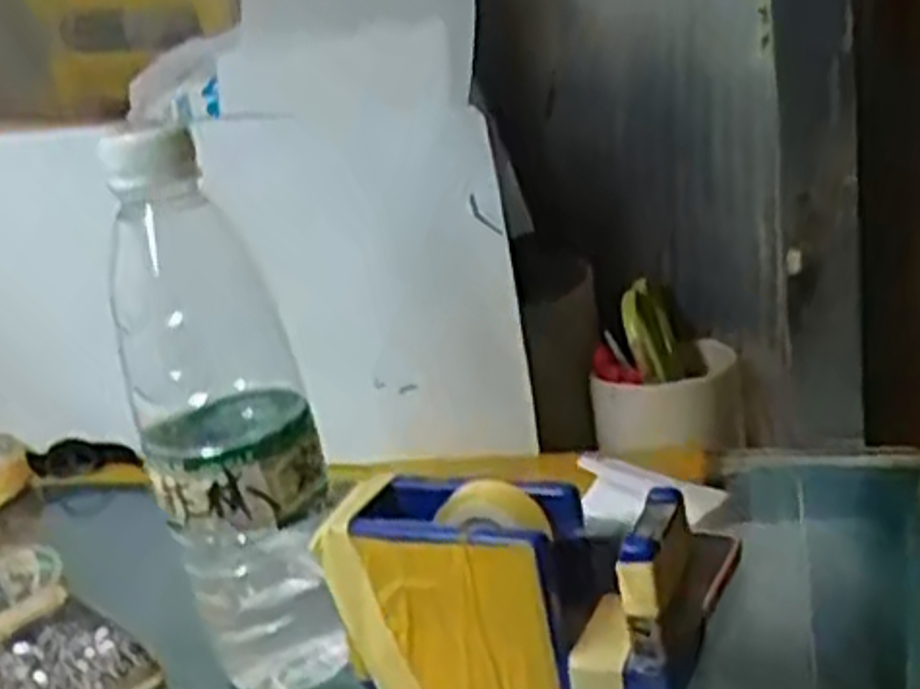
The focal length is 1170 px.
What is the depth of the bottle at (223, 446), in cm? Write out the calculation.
Opposite edges: (131, 130), (307, 688)
Real span ~ 23.0 cm
Span in the image = sqrt((307 - 131)**2 + (688 - 130)**2) = 585 px
Depth = focal length * real span / span in the image = 1170 * 23.0 / 585 = 46.0 cm
